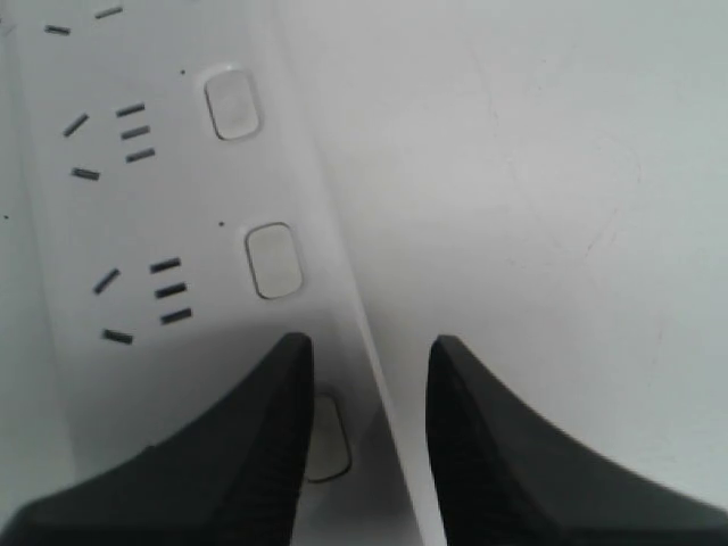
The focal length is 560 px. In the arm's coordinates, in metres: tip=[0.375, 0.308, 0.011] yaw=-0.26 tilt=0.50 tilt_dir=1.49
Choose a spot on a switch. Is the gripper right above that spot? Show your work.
Switch: pixel (330, 438)
Going straight down, the gripper lands at: (371, 404)
Gap right in the image ≈ -0.009 m
Gap up in the image ≈ -0.008 m
Image right, in the arm's axes = (cos(yaw), sin(yaw)) = (cos(-0.26), sin(-0.26)) = (0.966, -0.257)
Image up, in the arm's axes = (-sin(yaw), cos(yaw)) = (0.257, 0.966)
Move = gap right × image right + gap up × image up = -0.009 × (0.966, -0.257) + (-0.008) × (0.257, 0.966) = (-0.011, -0.005) m
Target = tip + move = (0.375, 0.308) + (-0.011, -0.005) = (0.364, 0.303) m
Length of the move = √((-0.011)² + (-0.005)²) = 0.012 m
Lined up (within 0.02 m)? 0.012 < 0.02, so yes
